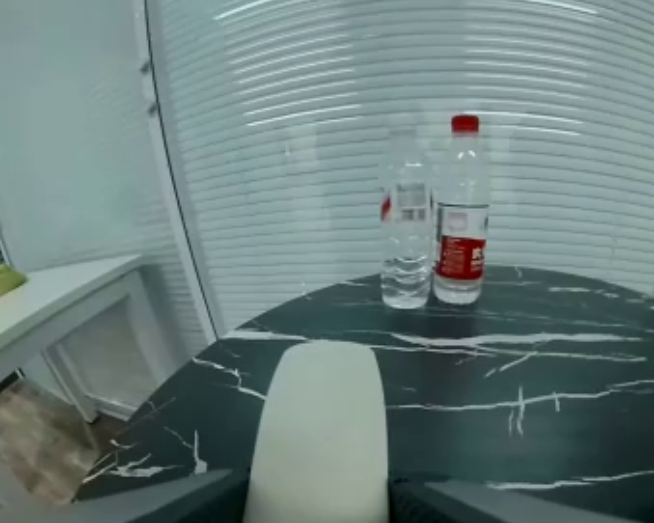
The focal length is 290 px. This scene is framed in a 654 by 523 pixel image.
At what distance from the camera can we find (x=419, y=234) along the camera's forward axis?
0.329 meters

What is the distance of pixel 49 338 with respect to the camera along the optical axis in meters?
0.409

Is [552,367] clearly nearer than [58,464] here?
Yes

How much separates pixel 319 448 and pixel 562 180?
23.39 inches

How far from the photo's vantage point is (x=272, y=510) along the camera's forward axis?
0.078 m

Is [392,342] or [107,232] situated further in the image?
[107,232]

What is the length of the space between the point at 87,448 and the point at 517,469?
1588mm

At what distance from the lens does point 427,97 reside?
47.5cm

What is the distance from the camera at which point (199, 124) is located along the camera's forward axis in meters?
0.583

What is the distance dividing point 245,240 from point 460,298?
1.517 feet

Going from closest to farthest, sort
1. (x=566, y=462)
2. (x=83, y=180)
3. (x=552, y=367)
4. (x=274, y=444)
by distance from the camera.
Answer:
(x=274, y=444)
(x=566, y=462)
(x=552, y=367)
(x=83, y=180)

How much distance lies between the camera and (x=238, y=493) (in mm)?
79

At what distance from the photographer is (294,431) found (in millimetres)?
100

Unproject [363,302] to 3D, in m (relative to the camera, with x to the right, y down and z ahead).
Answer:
(0.049, 0.053, 0.386)

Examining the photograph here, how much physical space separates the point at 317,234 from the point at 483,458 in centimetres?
50.2

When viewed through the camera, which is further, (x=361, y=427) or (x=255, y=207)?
(x=255, y=207)

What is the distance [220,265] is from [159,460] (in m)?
0.554

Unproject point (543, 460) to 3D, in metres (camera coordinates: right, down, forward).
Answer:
(0.143, 0.119, 0.133)

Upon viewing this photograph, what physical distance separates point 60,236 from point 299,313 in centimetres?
94.6

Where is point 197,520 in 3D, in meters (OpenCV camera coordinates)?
(-0.037, 0.071, 0.057)

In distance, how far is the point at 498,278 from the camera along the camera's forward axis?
43.3 cm

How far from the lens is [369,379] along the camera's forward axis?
0.395ft

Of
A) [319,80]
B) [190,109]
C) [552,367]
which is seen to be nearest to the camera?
[552,367]
